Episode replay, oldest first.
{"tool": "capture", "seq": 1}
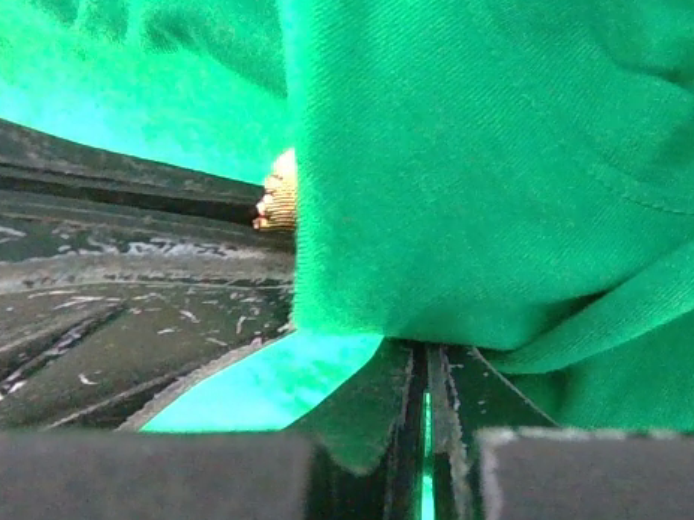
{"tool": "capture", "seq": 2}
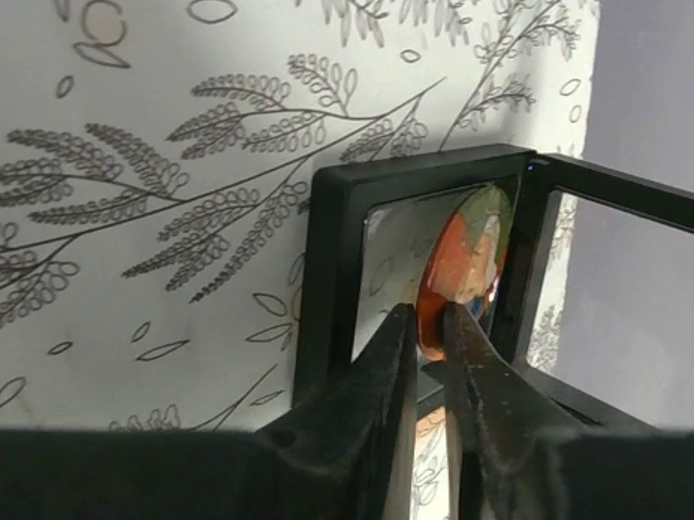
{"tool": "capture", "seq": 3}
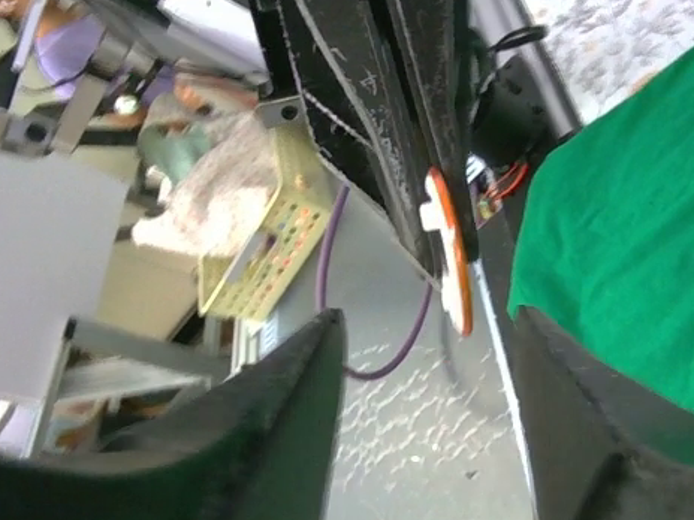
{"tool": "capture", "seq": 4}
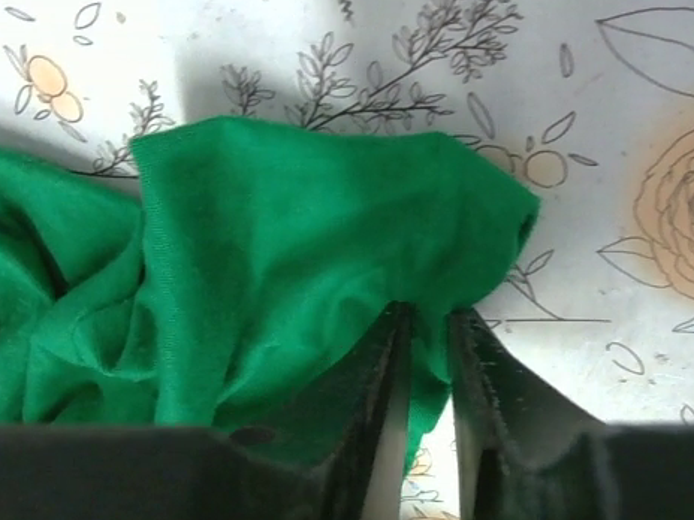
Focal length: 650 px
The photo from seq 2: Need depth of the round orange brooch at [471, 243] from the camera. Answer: Around 15.4 cm
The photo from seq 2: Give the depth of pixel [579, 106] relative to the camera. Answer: Around 19.2 cm
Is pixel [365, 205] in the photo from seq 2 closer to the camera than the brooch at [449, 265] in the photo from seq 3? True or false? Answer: True
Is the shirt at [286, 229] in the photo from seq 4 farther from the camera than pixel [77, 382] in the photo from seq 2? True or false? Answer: True
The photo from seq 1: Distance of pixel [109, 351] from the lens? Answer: Around 9.9 cm
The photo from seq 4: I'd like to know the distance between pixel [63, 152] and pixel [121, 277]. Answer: Around 3.6 cm
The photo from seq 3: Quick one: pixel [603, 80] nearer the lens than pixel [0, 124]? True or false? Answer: True
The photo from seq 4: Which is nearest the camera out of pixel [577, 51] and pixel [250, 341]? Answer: Pixel [577, 51]
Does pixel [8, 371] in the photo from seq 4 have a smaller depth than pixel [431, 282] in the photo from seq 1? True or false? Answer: False
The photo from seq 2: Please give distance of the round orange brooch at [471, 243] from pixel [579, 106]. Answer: Around 7.2 cm
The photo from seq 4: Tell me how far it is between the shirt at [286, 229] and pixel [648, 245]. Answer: Around 7.4 cm
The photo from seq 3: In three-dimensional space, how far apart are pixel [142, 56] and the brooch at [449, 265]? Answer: Around 72.3 cm
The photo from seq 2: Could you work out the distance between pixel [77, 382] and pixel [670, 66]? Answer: Around 18.7 cm
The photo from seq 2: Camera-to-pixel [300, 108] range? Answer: Around 11.6 cm
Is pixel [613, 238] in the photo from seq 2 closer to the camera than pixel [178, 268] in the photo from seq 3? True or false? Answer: True
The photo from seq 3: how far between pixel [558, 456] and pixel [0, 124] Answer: Around 72.2 cm
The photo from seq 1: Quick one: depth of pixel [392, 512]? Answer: Around 4.7 cm
